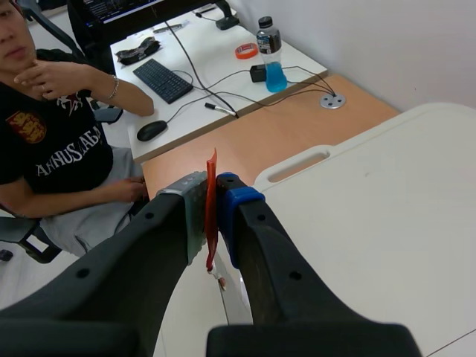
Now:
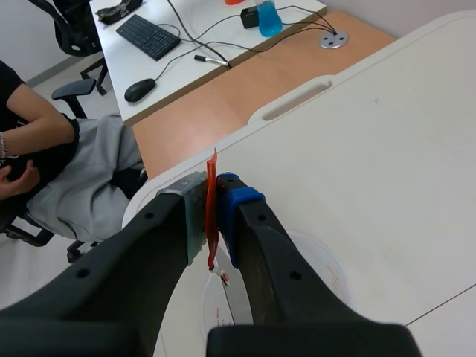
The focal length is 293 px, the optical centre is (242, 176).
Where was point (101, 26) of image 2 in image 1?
[119, 66]
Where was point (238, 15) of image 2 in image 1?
[247, 71]
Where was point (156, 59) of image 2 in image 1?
[169, 103]
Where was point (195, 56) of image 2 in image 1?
[206, 104]
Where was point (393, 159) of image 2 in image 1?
[379, 228]
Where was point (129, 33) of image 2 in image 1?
[145, 76]
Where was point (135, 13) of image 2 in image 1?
[152, 57]
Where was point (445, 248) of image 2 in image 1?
[420, 311]
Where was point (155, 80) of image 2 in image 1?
[167, 123]
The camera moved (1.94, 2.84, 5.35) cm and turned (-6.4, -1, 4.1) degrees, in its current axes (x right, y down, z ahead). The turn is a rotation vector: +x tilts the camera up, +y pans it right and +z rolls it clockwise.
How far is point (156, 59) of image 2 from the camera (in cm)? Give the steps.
In image 1: (169, 103)
Lens distortion: small
Corrected for the turn = (169, 103) rotated by (6.4, 1, -4.1) degrees = (166, 73)
Parallax in y = 73 − 59 = 14 px
Pixels from centre = 73 − 176 = -103 px
Depth = (focal length × move down − pixels from centre × move ahead) ÷ parallax = (293 × 2.84 − (-103) × 5.35) ÷ 14 = (832.12 − (-551.05)) ÷ 14 = 1383.17 ÷ 14 = 98.8 cm
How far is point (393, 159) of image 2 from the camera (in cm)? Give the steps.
In image 1: (379, 228)
Lens distortion: small
Corrected for the turn = (379, 228) rotated by (6.4, 1, -4.1) degrees = (386, 185)
Parallax in y = 185 − 159 = 26 px
Pixels from centre = 185 − 176 = 9 px
Depth = (focal length × move down − pixels from centre × move ahead) ÷ parallax = (293 × 2.84 − 9 × 5.35) ÷ 26 = (832.12 − 48.15) ÷ 26 = 783.97 ÷ 26 = 30.2 cm
